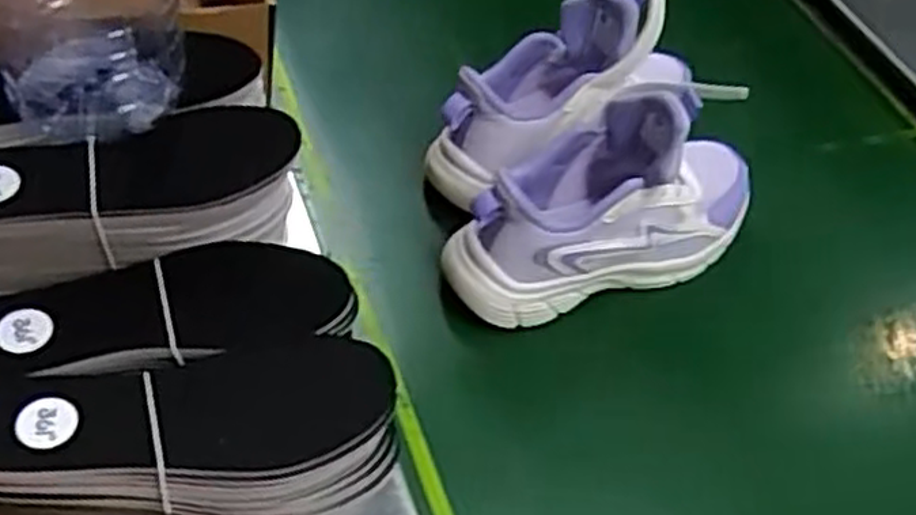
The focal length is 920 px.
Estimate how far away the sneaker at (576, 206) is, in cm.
61.3
